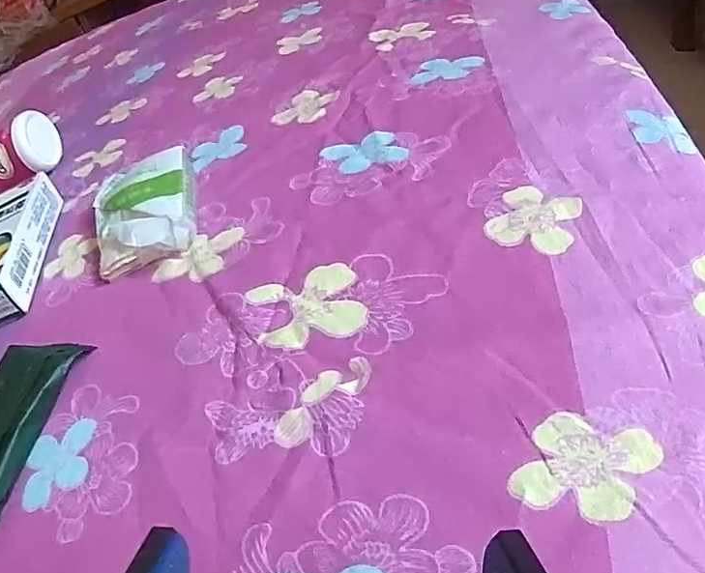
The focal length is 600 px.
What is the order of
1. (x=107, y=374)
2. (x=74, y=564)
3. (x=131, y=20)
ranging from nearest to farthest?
(x=74, y=564) < (x=107, y=374) < (x=131, y=20)

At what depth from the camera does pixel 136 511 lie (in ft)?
0.59

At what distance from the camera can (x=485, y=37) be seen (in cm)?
35.7

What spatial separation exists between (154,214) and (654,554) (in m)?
0.24

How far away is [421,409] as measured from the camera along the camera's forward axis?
0.18 m

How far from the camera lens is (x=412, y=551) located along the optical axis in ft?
0.49

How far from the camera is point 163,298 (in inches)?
9.95

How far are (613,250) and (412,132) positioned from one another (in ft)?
0.41

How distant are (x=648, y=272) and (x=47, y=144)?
0.39m

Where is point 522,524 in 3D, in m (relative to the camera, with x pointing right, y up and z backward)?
(0.047, -0.063, -0.148)

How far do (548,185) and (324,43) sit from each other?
23.5 cm

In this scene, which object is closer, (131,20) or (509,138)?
(509,138)

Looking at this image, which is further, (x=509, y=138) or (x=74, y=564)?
(x=509, y=138)

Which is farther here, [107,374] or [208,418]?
[107,374]

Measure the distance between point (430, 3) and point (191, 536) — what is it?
1.332 ft

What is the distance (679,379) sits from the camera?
0.17 metres

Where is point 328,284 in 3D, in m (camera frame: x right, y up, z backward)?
(-0.009, 0.001, -0.231)

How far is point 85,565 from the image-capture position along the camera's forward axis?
0.17m

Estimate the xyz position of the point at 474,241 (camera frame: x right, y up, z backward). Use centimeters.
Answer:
(4.7, 1.8, -22.7)

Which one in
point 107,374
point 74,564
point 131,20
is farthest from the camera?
point 131,20

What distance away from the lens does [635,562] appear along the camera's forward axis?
13.1 centimetres

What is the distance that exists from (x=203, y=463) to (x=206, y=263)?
103 mm

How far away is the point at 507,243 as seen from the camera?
222 mm
